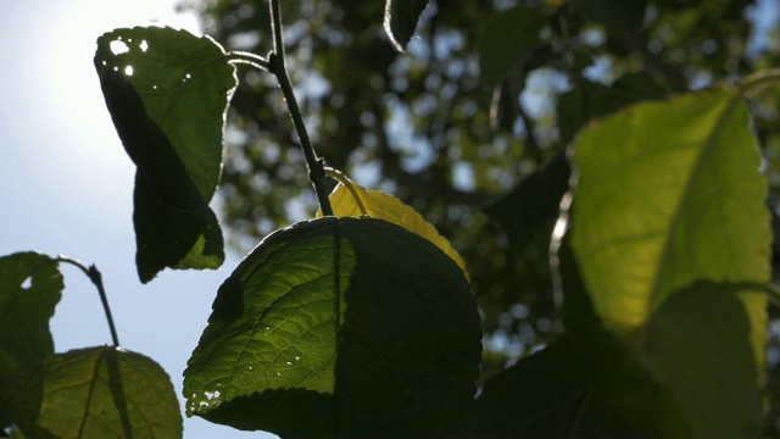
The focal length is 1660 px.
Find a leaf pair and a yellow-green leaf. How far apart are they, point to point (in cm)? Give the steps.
Leaf pair: pixel (170, 139), depth: about 43.0 cm
Yellow-green leaf: pixel (389, 214), depth: about 46.0 cm
Gap in the image plane: about 6.0 cm
Depth gap = 46.0 - 43.0 = 3.0 cm
Distance = sqrt(gap in the image plane^2 + depth gap^2) = sqrt(6.0^2 + 3.0^2) = 6.7 cm
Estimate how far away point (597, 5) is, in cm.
61.5
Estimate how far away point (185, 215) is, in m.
0.428
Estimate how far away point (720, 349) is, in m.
0.293
